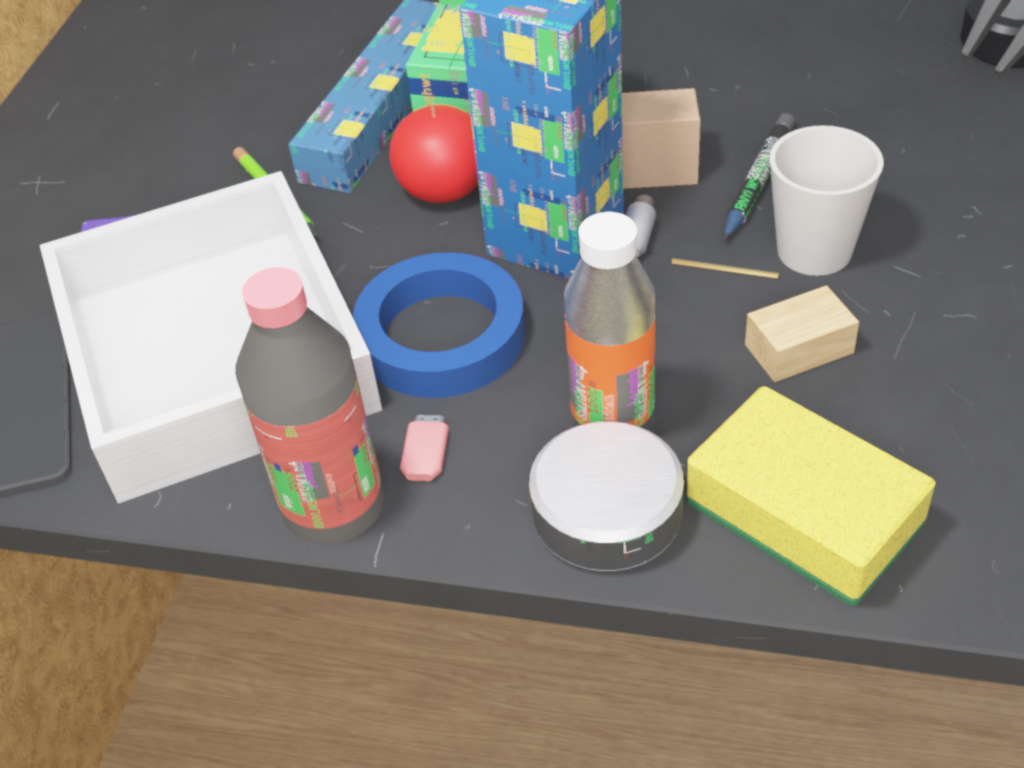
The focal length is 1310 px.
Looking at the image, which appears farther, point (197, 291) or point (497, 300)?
point (197, 291)

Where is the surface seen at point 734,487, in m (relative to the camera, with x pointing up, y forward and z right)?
(-0.056, 0.705, 0.120)

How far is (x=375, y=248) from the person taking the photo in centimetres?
91.9

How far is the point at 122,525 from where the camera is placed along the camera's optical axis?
0.77 meters

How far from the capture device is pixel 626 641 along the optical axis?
1.57 m

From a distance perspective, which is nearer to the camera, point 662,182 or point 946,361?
point 946,361

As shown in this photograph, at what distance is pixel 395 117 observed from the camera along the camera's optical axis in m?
1.00

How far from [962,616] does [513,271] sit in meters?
0.37

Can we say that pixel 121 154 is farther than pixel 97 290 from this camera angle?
Yes

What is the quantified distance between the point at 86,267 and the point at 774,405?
0.47 meters

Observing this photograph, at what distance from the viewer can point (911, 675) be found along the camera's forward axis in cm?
151.6

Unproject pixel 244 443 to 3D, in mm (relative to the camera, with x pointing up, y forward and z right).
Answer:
(-36, 786, -161)

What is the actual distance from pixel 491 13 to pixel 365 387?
0.23m

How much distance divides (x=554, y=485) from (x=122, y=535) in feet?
0.84

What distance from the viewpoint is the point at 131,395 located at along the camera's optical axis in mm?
834

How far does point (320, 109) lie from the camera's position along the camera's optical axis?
97.5 cm

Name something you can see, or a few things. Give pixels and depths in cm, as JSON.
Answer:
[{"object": "sponge", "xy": [809, 494], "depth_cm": 69.7}]

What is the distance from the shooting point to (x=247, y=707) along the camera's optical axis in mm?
1551
